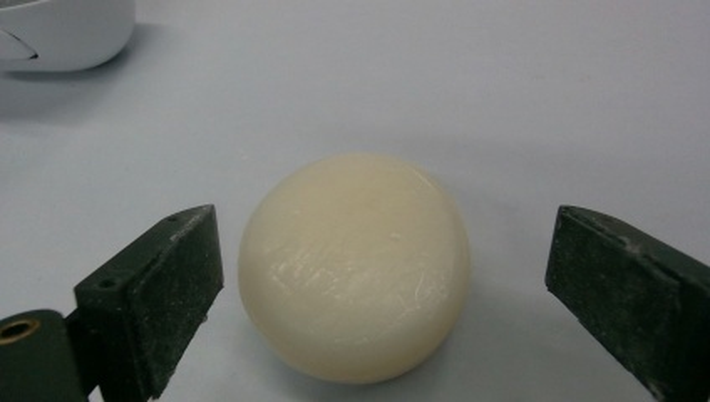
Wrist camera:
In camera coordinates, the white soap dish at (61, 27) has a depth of 18.2 centimeters.
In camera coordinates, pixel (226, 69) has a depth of 20.7 centimeters.
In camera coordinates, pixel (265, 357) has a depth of 12.1 centimeters.
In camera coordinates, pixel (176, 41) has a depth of 23.3 centimeters.
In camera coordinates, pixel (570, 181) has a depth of 13.5 centimeters.
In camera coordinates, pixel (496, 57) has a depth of 17.5 centimeters.
